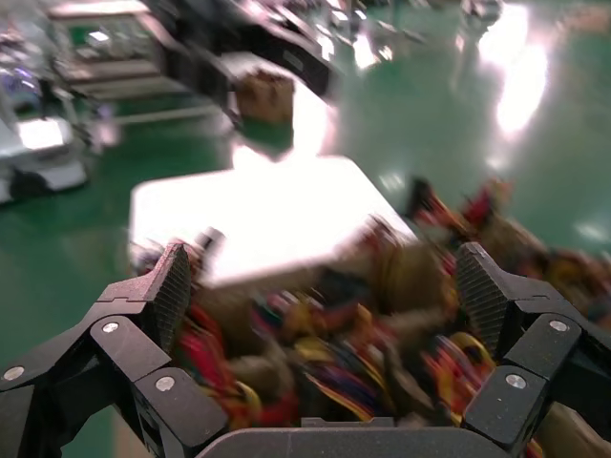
**Estimate how far from the lens the surface at x=347, y=346 is.**
It's about 0.31 metres away.

**Identify whichever of the surface at x=192, y=184 and the surface at x=322, y=327 lies farther from the camera.**
It would be the surface at x=192, y=184.

**How far off is the surface at x=579, y=147 from the surface at x=347, y=346?**
About 3.16 metres apart.

**What is the depth value of the surface at x=579, y=147?**
The surface at x=579, y=147 sits about 2.83 metres away.

**The surface at x=120, y=188 is it farther from camera than the surface at x=109, y=232? Yes or no?**
Yes.

**How far away from the viewer does the surface at x=23, y=162 sit?**
The camera is 2.11 metres from the surface at x=23, y=162.

**Please estimate how far the surface at x=192, y=184 lies from the surface at x=109, y=232.**
1.18 metres

